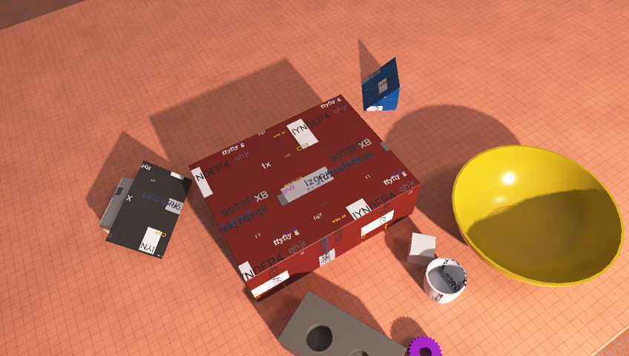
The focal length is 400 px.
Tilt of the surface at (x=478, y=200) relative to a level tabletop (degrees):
39
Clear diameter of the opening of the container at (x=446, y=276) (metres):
0.043
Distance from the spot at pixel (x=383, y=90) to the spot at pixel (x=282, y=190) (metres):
0.273
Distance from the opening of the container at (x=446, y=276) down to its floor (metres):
0.034
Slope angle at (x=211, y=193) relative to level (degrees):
0
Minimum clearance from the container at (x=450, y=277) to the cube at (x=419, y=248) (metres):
0.005
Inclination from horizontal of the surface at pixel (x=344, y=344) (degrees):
0
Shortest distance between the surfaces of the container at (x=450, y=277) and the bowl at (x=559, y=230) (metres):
0.022
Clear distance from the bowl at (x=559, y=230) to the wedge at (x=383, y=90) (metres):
0.173
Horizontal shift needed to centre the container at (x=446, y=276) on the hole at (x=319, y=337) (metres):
0.167
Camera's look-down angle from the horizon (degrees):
56
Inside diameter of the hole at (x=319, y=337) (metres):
0.030
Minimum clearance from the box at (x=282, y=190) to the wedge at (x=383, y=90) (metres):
0.054
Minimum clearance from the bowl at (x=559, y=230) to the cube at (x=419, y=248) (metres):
0.030
